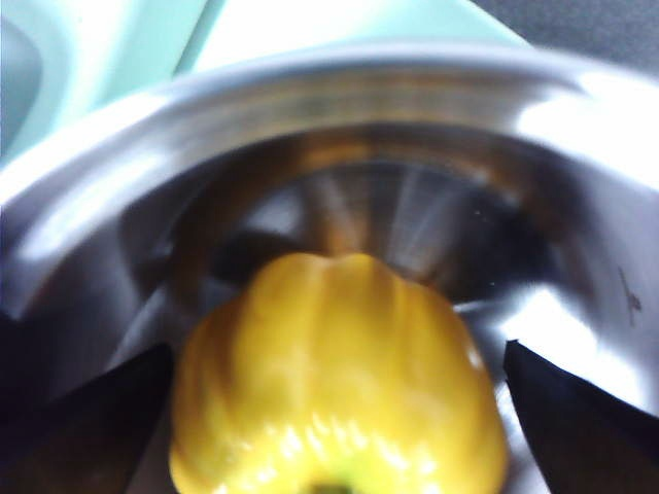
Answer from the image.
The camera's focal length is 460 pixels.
Determine whether the pumpkin at [340, 381] is positioned farther from the camera than the spot at [455, 319]. True or false? Write "not visible" for anything that's not in the picture.
Answer:
False.
